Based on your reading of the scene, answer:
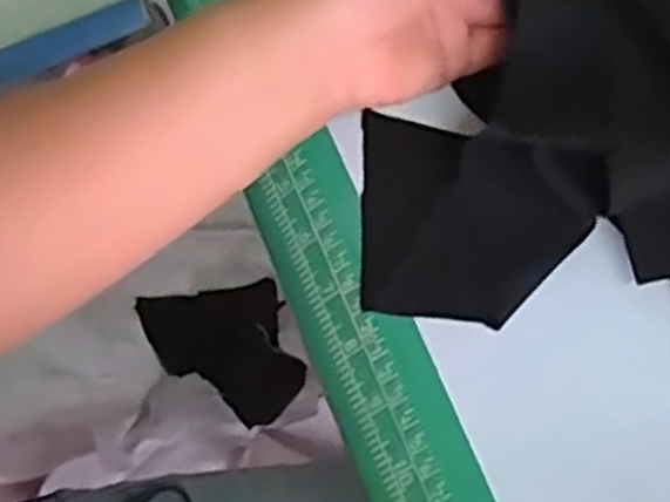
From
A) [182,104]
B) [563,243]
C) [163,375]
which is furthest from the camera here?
[163,375]

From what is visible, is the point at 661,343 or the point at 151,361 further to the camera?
the point at 151,361

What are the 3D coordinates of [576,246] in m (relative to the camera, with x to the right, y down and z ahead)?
(0.095, -0.002, 0.363)

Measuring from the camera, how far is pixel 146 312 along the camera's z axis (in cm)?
98.9

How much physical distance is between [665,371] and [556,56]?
0.414 feet

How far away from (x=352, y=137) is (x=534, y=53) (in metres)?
0.083

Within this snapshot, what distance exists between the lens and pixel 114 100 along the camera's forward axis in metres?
0.328

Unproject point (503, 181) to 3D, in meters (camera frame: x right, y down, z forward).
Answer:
(0.068, -0.028, 0.372)

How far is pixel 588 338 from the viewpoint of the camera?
35.4 centimetres

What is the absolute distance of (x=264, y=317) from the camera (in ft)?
3.218

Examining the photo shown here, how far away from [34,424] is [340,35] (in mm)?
736

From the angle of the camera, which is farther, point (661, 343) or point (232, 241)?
point (232, 241)

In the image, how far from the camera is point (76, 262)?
13.47 inches

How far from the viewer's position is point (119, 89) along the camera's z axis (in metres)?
0.328

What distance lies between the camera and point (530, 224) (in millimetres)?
368

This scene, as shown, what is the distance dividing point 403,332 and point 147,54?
14.1 centimetres

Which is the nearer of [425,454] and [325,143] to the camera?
[425,454]

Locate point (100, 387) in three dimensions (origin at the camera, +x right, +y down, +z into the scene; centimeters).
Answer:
(-24.0, 14.0, 96.7)

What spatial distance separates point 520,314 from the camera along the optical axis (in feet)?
1.182

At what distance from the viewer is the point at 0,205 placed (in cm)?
32.7

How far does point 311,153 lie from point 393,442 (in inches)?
4.91

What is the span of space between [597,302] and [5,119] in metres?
0.227

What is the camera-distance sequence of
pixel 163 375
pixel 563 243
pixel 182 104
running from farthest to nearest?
1. pixel 163 375
2. pixel 563 243
3. pixel 182 104
